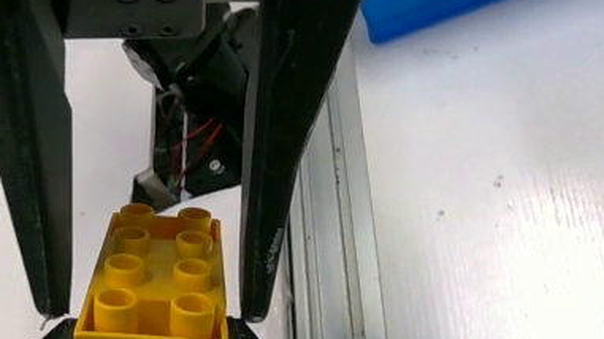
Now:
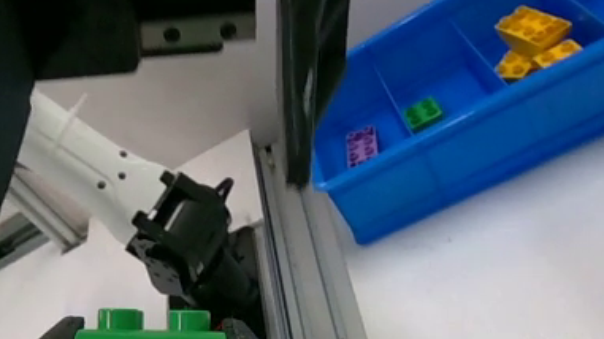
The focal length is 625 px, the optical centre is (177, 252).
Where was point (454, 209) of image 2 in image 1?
[488, 11]
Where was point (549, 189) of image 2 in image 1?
out of view
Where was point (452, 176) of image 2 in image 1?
out of view
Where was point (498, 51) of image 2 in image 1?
out of view
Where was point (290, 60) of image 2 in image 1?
moved
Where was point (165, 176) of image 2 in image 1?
out of view
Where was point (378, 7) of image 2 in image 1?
out of view
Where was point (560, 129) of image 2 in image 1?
out of view
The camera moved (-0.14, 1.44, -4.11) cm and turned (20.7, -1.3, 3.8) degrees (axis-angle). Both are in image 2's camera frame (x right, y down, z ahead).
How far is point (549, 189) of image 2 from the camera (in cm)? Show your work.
Same point in image 1: out of view, so can't triangulate
Depth ≈ 49.3 cm
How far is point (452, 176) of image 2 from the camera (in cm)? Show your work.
Same point in image 1: out of view, so can't triangulate
Depth ≈ 52.0 cm
